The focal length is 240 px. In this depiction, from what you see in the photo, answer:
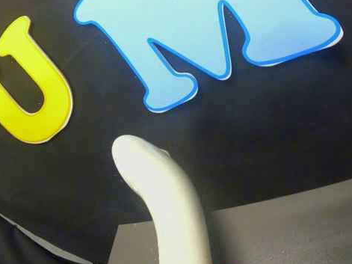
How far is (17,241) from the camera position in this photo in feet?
2.528

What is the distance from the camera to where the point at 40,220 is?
2.447 feet

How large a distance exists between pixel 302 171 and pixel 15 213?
960mm

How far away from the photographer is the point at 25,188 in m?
0.671

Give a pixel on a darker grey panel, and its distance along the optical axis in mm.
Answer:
(130, 248), 241 mm

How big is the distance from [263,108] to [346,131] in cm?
16.7

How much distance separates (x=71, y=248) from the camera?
824 millimetres

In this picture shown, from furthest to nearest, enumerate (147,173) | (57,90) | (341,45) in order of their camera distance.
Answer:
(57,90) > (341,45) > (147,173)

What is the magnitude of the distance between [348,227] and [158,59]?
37.3 cm

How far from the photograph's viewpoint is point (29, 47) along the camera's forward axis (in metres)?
0.430

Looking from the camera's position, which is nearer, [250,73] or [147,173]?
[147,173]

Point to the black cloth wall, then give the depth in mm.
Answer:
[298,113], 381 mm

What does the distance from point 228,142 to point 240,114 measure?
0.244ft

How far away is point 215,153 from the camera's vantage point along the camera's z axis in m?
0.479

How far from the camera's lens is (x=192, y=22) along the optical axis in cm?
34.0

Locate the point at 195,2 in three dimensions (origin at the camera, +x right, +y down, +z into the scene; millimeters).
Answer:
(27, -225, 317)

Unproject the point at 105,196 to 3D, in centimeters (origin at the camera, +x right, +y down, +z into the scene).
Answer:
(-19.9, 20.1, 64.5)

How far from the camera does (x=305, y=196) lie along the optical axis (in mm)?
180

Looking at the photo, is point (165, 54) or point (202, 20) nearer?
point (202, 20)
